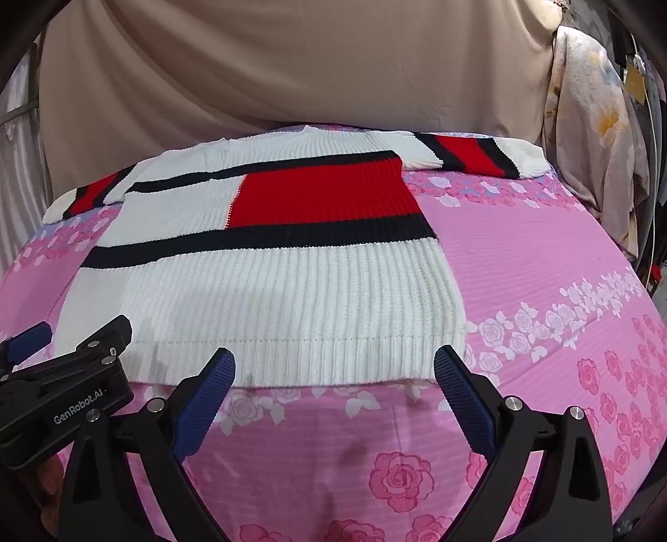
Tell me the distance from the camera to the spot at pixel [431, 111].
47.5cm

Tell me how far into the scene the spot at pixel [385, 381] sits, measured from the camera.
15.6cm

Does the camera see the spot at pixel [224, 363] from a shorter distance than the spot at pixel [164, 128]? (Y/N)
Y

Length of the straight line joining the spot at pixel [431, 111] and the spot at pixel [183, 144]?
62.2cm

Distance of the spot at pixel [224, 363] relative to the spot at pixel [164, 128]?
67.4cm

